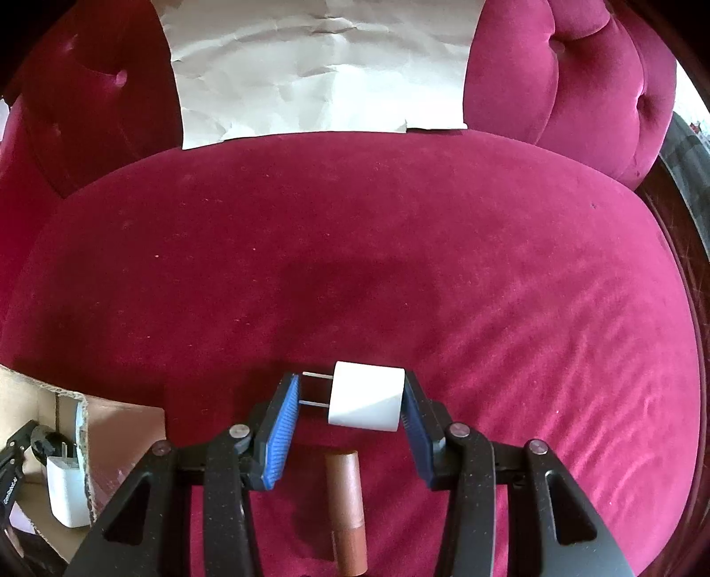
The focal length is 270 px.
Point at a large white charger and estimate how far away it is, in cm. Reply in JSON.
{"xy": [366, 395], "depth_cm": 10.8}
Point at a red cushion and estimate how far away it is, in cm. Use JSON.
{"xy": [489, 265], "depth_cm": 16.0}
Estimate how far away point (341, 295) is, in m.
0.155
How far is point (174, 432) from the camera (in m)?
0.126
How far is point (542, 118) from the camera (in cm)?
20.3
